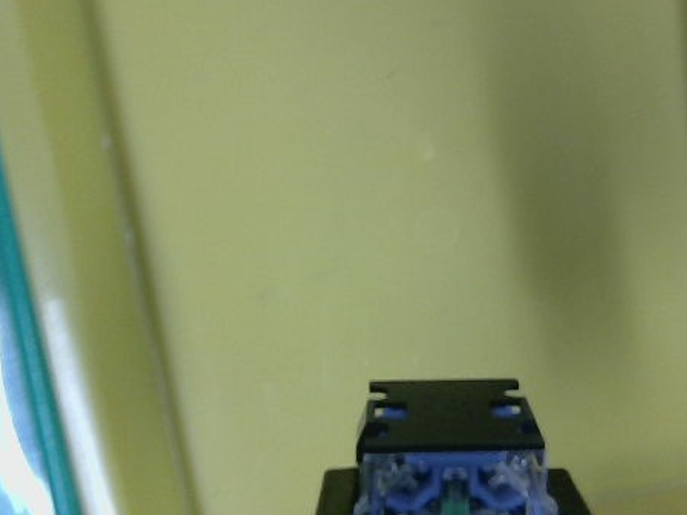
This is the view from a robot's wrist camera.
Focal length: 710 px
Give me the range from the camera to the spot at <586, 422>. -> approximately 263 mm
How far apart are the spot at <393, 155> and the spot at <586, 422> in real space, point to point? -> approximately 124 mm
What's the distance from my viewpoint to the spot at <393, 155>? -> approximately 252 mm
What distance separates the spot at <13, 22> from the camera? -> approximately 229 mm
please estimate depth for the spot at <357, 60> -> approximately 248 mm
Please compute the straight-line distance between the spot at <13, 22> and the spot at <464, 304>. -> approximately 176 mm
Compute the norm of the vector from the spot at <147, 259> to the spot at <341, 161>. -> approximately 78 mm
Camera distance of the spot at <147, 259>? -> approximately 260 mm
